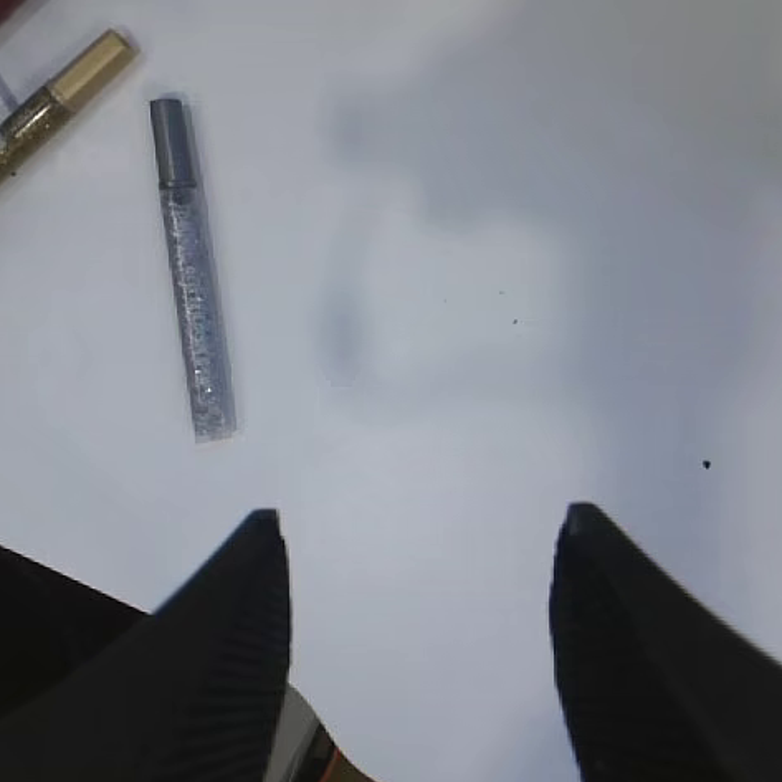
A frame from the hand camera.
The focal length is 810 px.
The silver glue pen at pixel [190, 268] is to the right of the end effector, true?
No

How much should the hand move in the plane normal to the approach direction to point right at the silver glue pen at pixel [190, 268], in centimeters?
8.2 to the left / 2.3 down

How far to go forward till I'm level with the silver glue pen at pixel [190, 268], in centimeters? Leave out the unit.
19.8

